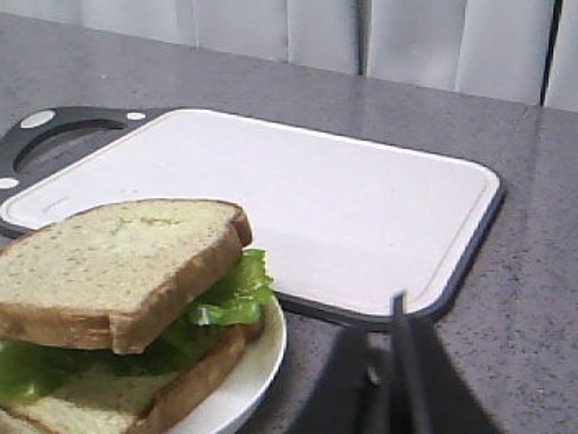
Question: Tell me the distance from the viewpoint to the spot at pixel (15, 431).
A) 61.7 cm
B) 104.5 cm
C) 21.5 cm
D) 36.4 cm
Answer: D

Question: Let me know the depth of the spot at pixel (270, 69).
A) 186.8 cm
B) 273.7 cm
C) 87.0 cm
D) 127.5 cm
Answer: C

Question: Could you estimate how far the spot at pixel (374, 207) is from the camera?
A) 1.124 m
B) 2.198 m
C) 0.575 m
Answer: C

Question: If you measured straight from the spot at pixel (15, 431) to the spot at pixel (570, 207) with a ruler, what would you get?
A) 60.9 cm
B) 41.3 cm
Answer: B

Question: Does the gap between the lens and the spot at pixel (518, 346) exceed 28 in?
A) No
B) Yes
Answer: A

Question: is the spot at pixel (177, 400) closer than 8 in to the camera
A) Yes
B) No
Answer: B

